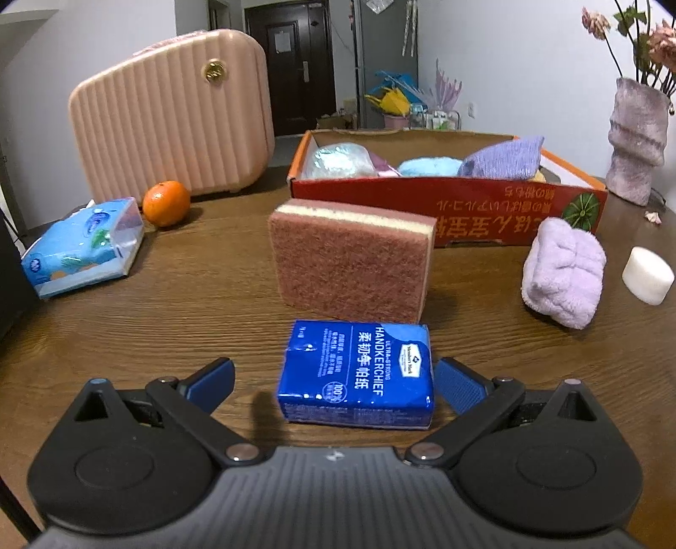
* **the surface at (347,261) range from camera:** 0.182 m
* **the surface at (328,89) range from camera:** 3.900 m
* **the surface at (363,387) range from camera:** 0.139 m
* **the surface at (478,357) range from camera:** 0.177 m
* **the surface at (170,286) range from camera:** 0.254 m
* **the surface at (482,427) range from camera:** 0.068 m
